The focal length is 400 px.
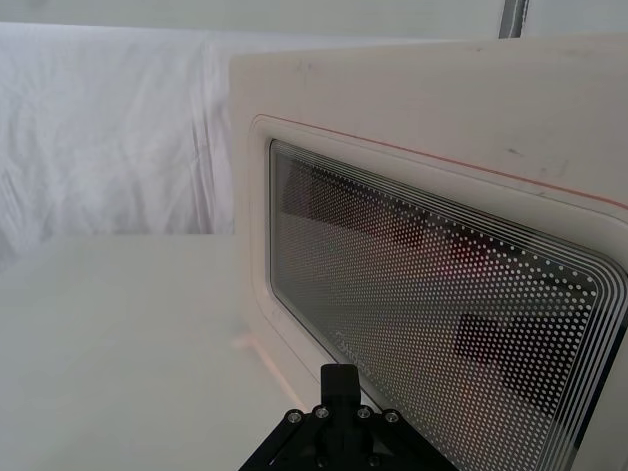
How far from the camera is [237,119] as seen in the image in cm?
31.3

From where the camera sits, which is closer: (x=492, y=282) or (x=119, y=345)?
(x=492, y=282)

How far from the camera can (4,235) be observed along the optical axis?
67.9cm

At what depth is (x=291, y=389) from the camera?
1.077 feet

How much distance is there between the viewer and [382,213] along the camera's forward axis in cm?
18.6

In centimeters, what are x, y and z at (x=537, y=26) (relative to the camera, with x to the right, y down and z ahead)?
(48.1, -45.0, 84.2)

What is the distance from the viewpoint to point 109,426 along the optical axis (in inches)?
11.72

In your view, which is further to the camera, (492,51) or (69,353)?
(69,353)

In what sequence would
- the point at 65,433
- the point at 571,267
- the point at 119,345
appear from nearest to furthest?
the point at 571,267 → the point at 65,433 → the point at 119,345

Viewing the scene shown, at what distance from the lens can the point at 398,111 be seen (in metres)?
0.168

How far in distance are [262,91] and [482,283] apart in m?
0.191

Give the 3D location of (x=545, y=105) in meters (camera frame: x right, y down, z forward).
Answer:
(0.065, -0.036, 0.109)

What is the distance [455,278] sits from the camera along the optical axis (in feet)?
0.538

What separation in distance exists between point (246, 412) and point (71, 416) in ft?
0.445

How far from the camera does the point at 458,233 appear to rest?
0.529 feet

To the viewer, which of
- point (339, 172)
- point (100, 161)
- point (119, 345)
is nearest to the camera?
point (339, 172)

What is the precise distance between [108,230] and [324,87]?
61.1 cm

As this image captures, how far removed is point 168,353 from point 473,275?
31.0 cm

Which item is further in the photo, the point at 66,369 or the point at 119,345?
the point at 119,345

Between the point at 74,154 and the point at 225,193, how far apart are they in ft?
0.814

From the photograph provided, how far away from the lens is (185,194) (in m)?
0.683

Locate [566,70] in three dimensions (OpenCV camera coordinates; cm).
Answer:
(6.7, -4.4, 10.4)

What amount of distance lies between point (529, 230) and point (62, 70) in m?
0.697
